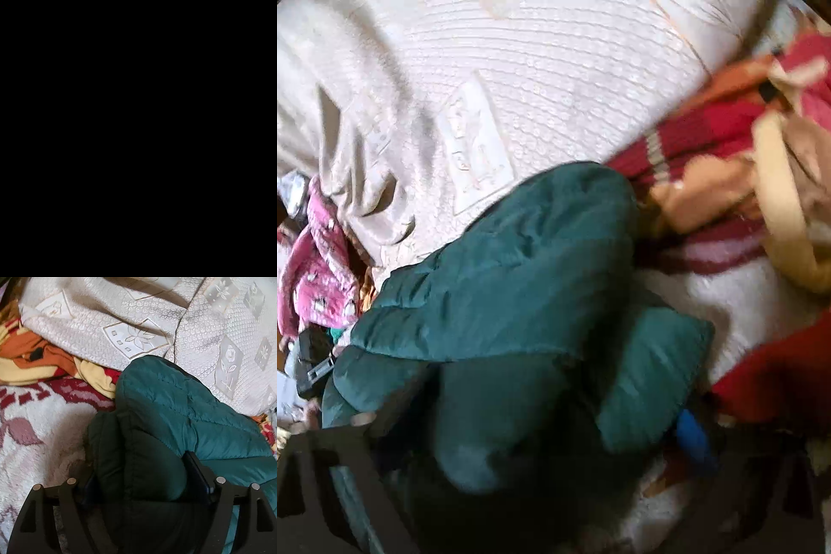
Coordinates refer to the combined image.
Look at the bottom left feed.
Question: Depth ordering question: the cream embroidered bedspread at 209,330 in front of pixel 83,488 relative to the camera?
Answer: no

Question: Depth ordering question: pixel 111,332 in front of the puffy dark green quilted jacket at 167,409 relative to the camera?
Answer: no

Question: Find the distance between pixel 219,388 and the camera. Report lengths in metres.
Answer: Roughly 0.286 m from the viewpoint.

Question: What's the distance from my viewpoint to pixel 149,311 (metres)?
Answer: Depth: 0.204 m.

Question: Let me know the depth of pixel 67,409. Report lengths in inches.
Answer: Looks like 5.5 in.

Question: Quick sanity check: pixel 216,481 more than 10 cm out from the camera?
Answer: no

